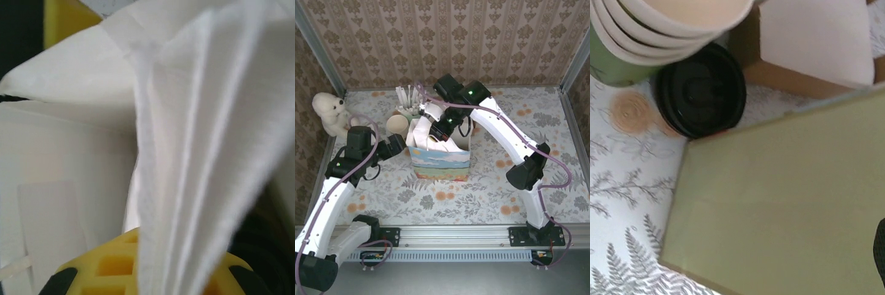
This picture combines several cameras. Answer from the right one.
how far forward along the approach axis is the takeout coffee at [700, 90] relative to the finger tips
Around 22.6 cm
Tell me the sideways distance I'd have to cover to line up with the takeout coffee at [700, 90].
Left: 0.7 cm
